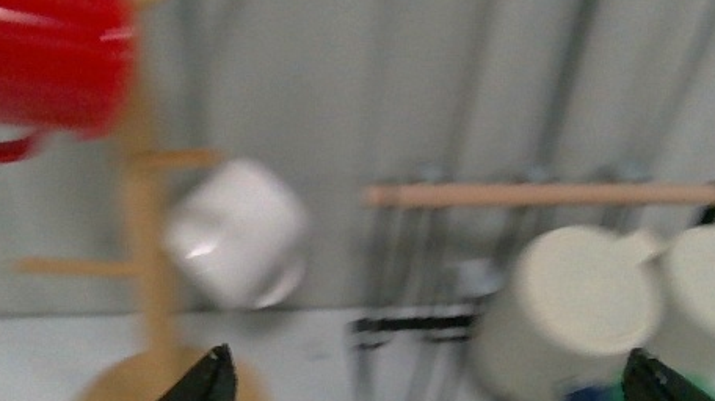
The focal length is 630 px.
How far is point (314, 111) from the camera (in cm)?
37.8
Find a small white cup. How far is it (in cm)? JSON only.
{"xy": [235, 234], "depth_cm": 34.2}
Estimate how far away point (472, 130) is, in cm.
40.7
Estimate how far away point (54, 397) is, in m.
0.425
